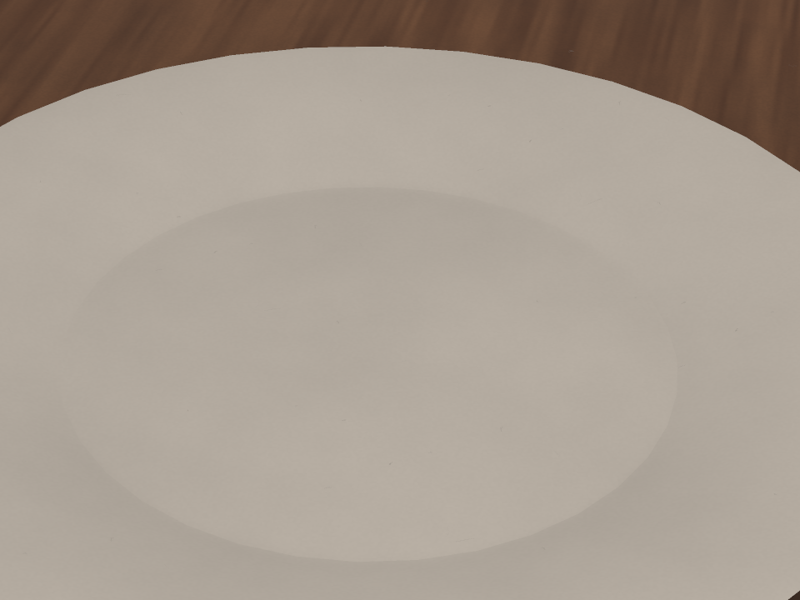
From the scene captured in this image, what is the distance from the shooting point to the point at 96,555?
363 millimetres

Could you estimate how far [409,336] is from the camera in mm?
432

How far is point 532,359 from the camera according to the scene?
1.398ft

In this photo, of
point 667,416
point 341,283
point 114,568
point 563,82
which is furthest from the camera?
point 563,82

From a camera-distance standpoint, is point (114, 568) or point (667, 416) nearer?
point (114, 568)

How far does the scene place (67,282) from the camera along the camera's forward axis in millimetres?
443

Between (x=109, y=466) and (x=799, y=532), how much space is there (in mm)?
136

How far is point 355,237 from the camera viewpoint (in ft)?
1.520

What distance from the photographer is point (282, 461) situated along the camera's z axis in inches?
15.63

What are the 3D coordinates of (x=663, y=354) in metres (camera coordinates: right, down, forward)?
(0.057, 0.012, 0.428)

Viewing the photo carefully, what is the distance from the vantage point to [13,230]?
451mm

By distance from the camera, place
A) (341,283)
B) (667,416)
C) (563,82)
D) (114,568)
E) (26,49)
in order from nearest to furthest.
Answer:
1. (114,568)
2. (667,416)
3. (341,283)
4. (563,82)
5. (26,49)

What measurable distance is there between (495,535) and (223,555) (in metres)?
0.052

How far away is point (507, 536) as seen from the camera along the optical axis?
38.0 cm

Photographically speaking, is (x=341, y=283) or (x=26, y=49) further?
(x=26, y=49)

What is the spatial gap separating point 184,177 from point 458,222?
67 mm

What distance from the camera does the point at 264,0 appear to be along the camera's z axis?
0.571 meters

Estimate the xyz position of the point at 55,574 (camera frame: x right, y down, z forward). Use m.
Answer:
(-0.062, 0.050, 0.356)

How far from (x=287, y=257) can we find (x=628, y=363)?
8.5cm

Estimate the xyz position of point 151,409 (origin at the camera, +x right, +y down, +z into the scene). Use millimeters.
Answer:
(-52, 23, 410)

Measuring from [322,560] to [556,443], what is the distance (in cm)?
5.9

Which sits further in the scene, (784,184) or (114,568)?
(784,184)

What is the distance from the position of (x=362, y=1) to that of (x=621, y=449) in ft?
0.700
